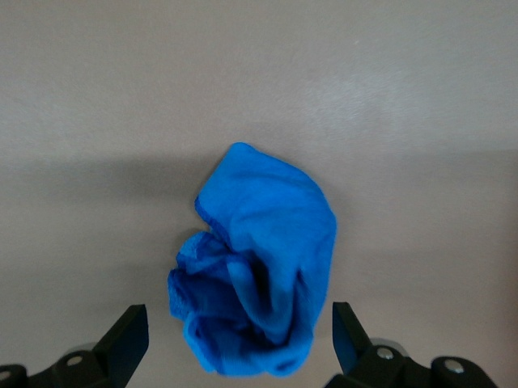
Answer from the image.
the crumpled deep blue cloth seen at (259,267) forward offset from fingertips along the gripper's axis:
1.0 cm
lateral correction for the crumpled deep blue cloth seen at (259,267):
right
